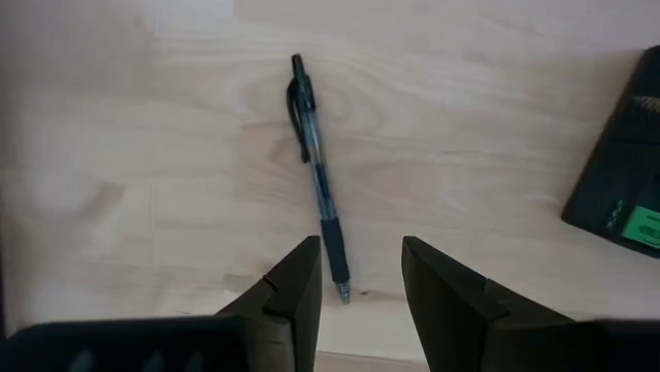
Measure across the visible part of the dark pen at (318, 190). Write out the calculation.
Actual size ≈ 14.0 cm
Opposite edges: (291, 60), (342, 302)
Size in pixels = √((342 − 291)² + (302 − 60)²) = 247 px
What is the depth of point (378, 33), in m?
0.172
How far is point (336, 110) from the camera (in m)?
0.180
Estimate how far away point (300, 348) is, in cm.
6.7
